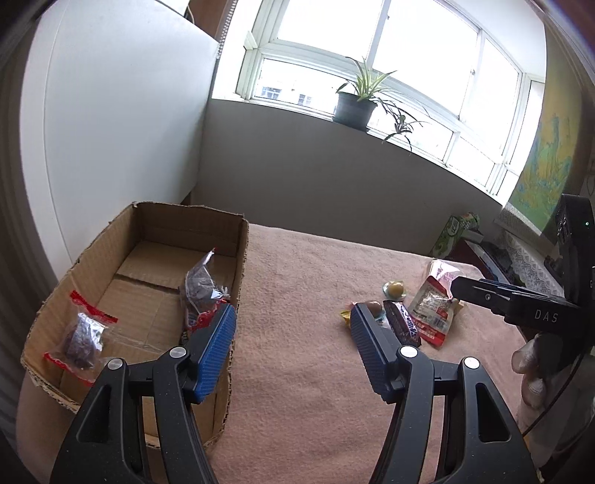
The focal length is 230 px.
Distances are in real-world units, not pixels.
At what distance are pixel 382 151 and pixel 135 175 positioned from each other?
0.770 metres

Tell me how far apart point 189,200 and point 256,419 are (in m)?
0.806

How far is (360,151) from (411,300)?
1.946 feet

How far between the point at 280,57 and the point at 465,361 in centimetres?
158.1

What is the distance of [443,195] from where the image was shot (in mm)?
842

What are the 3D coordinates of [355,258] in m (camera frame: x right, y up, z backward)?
(0.107, -0.019, -0.384)

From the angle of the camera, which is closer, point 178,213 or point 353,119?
point 178,213

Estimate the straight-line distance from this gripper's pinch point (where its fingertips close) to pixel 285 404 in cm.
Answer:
10.9

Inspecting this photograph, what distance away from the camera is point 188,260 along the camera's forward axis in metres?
0.277

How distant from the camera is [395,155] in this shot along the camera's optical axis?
746 mm

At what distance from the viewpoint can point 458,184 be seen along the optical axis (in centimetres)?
81.2

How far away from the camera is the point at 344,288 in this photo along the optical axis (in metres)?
0.316

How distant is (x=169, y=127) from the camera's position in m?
0.420

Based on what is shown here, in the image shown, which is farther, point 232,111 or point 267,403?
point 232,111

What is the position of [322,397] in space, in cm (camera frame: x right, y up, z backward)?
(2.8, -13.9, -17.8)

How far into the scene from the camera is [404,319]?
25.9 centimetres

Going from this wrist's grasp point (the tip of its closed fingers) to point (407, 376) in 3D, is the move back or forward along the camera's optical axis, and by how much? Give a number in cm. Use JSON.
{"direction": "back", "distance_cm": 6.8}

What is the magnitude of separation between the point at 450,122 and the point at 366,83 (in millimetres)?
1242

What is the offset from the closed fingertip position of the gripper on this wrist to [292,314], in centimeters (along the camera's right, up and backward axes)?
(-0.1, -4.3, -12.6)

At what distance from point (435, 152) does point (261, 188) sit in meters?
1.518

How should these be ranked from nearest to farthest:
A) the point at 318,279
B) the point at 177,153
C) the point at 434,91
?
the point at 318,279, the point at 177,153, the point at 434,91

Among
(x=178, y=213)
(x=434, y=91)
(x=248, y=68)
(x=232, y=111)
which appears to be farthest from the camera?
(x=434, y=91)

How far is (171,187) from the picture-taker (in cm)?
53.7

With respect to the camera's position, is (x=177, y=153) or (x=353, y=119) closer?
(x=177, y=153)

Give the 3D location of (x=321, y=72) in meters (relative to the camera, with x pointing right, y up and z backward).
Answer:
(0.184, 1.122, -1.152)

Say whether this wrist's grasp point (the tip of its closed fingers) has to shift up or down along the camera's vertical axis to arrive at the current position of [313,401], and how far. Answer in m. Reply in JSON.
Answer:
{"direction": "down", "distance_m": 0.105}

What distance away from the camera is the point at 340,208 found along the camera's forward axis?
0.865 meters
